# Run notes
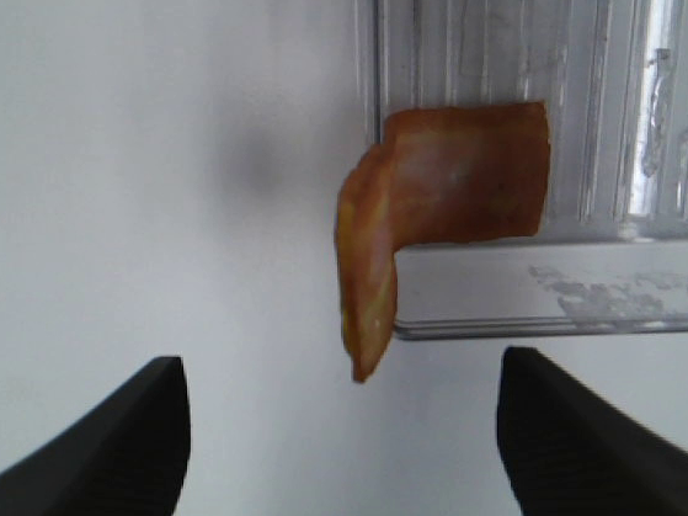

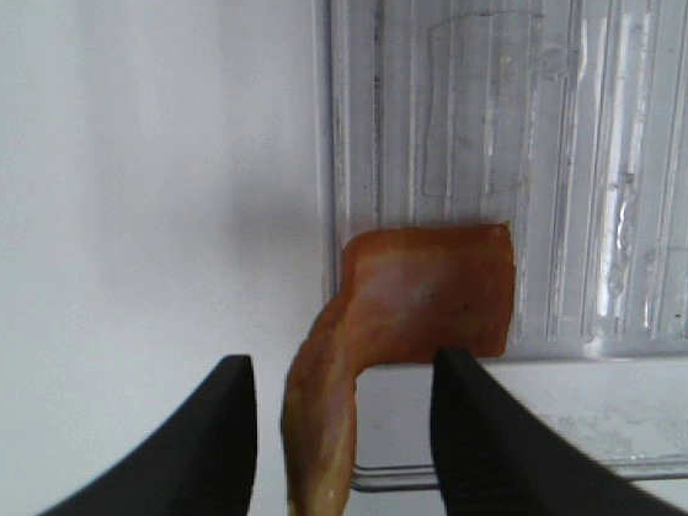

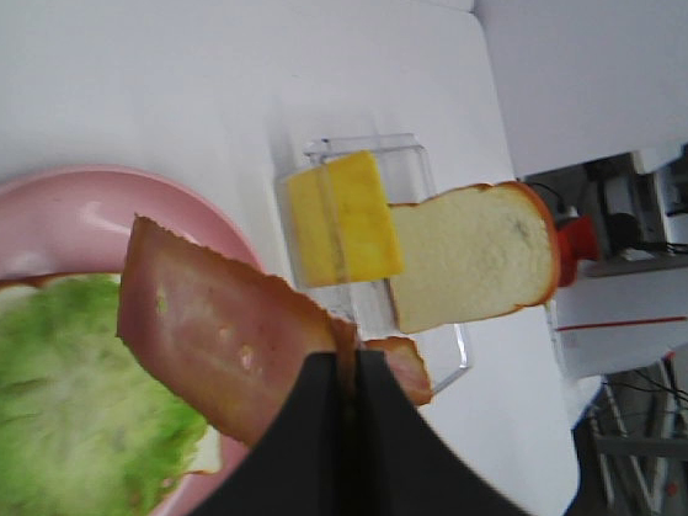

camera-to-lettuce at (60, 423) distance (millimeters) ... 264
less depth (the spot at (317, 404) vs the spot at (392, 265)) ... spot at (317, 404)
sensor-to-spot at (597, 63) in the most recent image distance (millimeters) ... 678
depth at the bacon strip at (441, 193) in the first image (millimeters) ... 191
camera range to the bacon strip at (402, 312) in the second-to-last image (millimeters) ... 185
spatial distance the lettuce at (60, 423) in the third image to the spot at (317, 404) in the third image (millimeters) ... 211
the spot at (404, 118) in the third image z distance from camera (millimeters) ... 569
